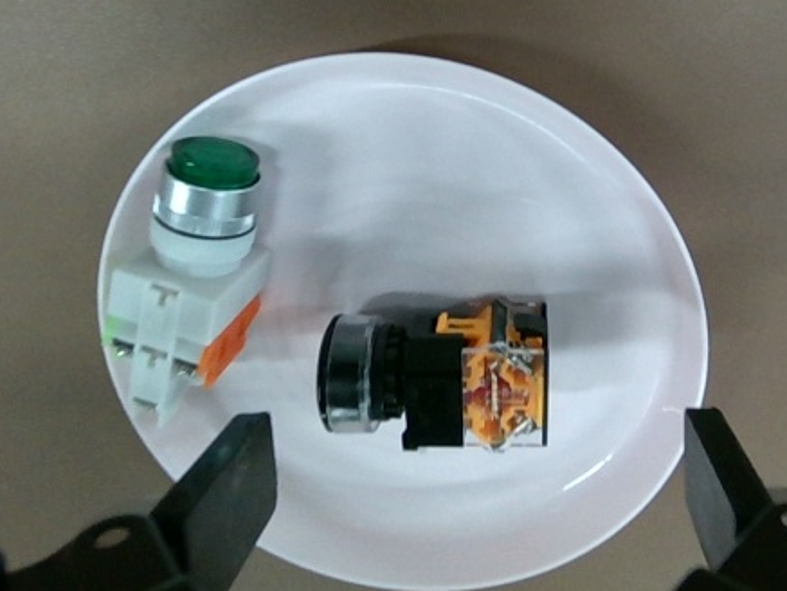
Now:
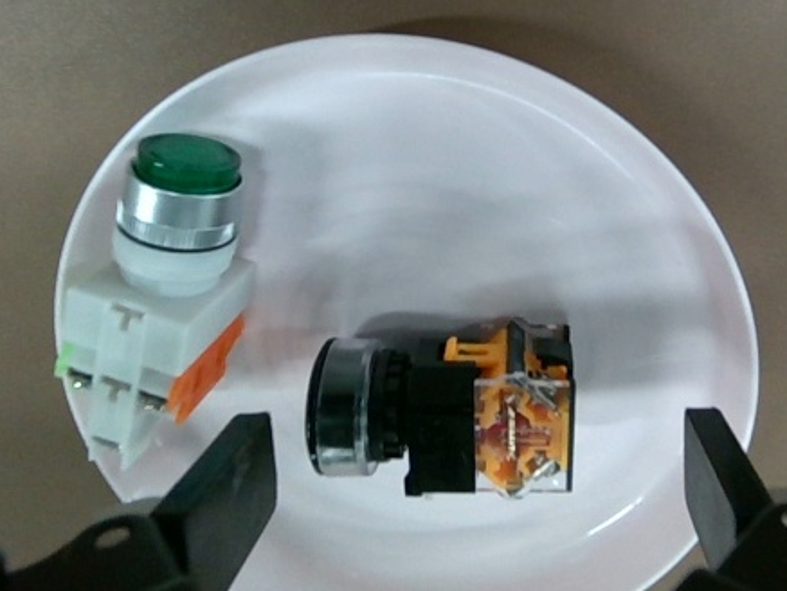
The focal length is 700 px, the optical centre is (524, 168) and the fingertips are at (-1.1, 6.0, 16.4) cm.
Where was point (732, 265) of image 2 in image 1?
[686, 257]
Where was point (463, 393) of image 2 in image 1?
[452, 360]
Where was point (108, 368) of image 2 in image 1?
[147, 339]
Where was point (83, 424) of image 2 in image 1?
[124, 387]
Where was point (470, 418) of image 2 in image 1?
[459, 382]
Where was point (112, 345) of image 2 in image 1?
[151, 318]
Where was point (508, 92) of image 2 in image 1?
[493, 102]
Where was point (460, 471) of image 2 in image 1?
[450, 427]
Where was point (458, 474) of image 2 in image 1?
[448, 430]
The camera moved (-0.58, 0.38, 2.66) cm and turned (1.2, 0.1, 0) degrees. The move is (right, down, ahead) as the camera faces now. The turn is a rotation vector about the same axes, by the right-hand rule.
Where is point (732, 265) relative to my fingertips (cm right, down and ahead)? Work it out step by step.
Same point in image 1: (686, 257)
Lens distortion: small
Corrected for the turn = (686, 257) rotated by (-1.2, -0.1, 0) degrees = (685, 272)
Parallax in x = 685 - 732 = -47 px
Pixels from centre = 685 - 524 = 161 px
Depth = (focal length * move right - pixels from centre * move ahead) / parallax = (700 * (-0.58) - 161 * 2.66) / (-47) = (-406 - 428.26) / (-47) = -834.26 / (-47) = 17.8 cm
Right of the camera = (x - centre x) * depth / focal length = (732 - 524) * 17.8 / 700 = 5.3 cm
Down from the camera = (y - centre y) * depth / focal length = (265 - 168) * 17.8 / 700 = 2.5 cm
Offset = (right, down, depth) - fingertips = (5.3, 2.5, 17.8) - (-1.1, 6.0, 16.4) = (6.4, -3.5, 1.4) cm
Between the fingers? no
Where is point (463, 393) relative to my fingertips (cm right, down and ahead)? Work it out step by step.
Same point in image 1: (452, 360)
Lens distortion: small
Corrected for the turn = (452, 360) rotated by (-1.2, -0.1, 0) degrees = (450, 376)
Parallax in y = 376 - 393 = -17 px
Pixels from centre = 376 - 168 = 208 px
Depth = (focal length * move down - pixels from centre * move ahead) / parallax = (700 * 0.38 - 208 * 2.66) / (-17) = (266 - 553.28) / (-17) = -287.28 / (-17) = 16.9 cm
Right of the camera = (x - centre x) * depth / focal length = (463 - 524) * 16.9 / 700 = -1.5 cm
Down from the camera = (y - centre y) * depth / focal length = (393 - 168) * 16.9 / 700 = 5.4 cm
Offset = (right, down, depth) - fingertips = (-1.5, 5.4, 16.9) - (-1.1, 6.0, 16.4) = (-0.4, -0.6, 0.5) cm
Between the fingers? maybe
